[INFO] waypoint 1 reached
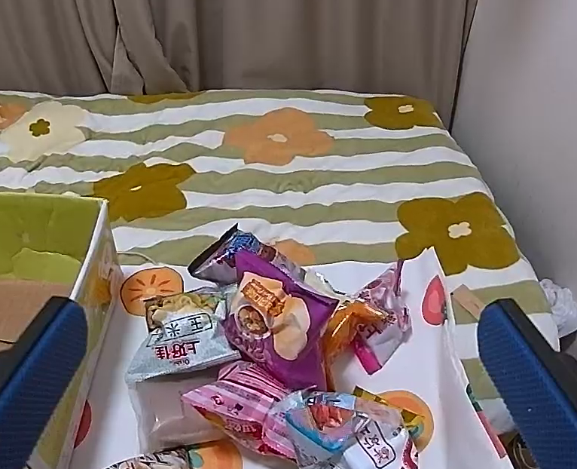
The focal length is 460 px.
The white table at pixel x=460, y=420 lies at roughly 15.8 in from the camera.
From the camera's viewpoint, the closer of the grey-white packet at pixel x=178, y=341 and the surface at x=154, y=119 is the grey-white packet at pixel x=178, y=341.
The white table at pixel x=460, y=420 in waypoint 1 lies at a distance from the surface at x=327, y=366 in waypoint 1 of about 5.7 in.
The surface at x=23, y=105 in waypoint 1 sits 52.0 in from the camera.
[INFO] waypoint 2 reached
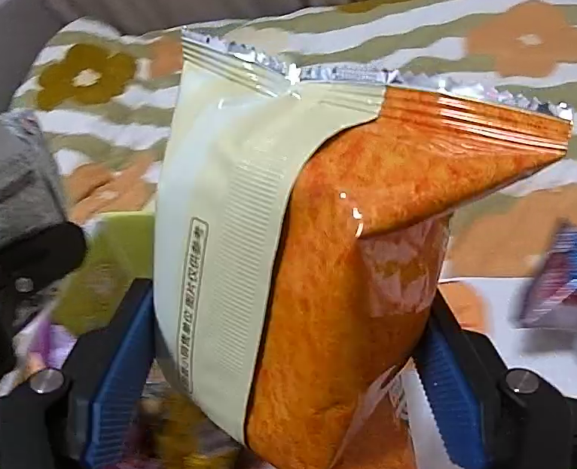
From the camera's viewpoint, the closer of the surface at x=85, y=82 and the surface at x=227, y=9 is the surface at x=85, y=82.
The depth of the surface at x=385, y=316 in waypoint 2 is 3.4 in.
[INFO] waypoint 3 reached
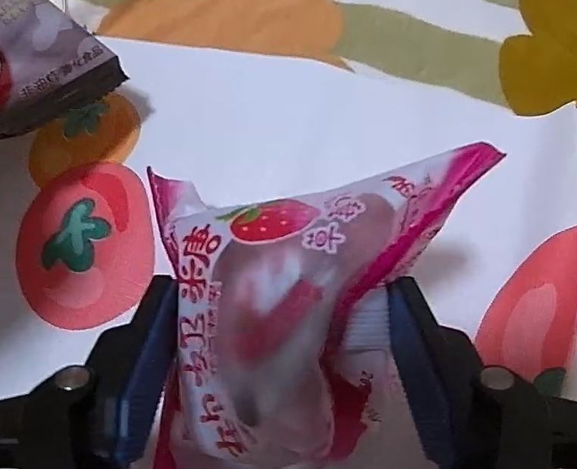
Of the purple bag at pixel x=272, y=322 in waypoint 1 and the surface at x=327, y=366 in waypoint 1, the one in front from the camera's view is the purple bag at pixel x=272, y=322 in waypoint 1.
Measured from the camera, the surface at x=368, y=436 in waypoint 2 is 4.1 in away.
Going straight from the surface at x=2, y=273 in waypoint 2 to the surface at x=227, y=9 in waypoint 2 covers 58.3 in.
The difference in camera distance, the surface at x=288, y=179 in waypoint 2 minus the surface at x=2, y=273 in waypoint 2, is -2.0 in.
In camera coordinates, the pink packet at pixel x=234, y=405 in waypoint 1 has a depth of 14.4 in.
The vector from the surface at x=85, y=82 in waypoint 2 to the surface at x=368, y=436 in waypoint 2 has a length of 50.6 in.
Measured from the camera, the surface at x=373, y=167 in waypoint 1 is 44.1 in away.
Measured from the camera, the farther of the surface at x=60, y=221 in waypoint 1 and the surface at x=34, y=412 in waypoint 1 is the surface at x=60, y=221 in waypoint 1.
